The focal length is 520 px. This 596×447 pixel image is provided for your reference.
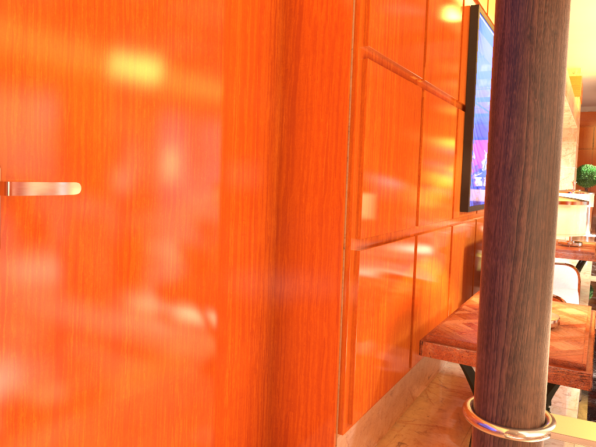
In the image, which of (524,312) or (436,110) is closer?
(524,312)

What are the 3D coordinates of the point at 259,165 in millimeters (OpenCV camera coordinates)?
(-161, -157, 2144)

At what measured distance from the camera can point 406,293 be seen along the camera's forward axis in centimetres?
274

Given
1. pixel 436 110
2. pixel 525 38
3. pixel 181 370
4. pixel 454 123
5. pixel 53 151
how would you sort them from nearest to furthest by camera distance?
1. pixel 525 38
2. pixel 53 151
3. pixel 181 370
4. pixel 436 110
5. pixel 454 123

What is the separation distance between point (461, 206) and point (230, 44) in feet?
7.67

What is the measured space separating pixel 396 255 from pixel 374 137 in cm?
65

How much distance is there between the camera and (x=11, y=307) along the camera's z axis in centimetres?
126

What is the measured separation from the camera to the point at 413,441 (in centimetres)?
266

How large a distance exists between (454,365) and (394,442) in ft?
4.31

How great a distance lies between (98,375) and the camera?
59.1 inches

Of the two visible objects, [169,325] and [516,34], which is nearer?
[516,34]

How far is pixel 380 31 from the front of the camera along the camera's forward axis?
2228 millimetres

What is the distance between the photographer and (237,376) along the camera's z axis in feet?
6.88

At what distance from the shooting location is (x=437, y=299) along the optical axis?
3.31m

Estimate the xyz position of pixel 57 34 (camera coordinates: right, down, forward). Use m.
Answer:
(-0.62, -0.43, 1.33)

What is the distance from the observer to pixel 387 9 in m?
2.28

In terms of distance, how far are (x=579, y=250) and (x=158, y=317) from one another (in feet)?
18.4

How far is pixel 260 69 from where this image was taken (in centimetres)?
211

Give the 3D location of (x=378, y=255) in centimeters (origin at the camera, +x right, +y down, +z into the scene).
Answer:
(36, 24, 235)

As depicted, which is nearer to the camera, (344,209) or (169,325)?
(169,325)

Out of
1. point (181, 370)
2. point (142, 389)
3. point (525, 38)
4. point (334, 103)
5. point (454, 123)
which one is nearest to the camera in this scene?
point (525, 38)

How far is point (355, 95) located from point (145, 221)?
39.2 inches

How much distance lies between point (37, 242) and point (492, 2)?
4143mm
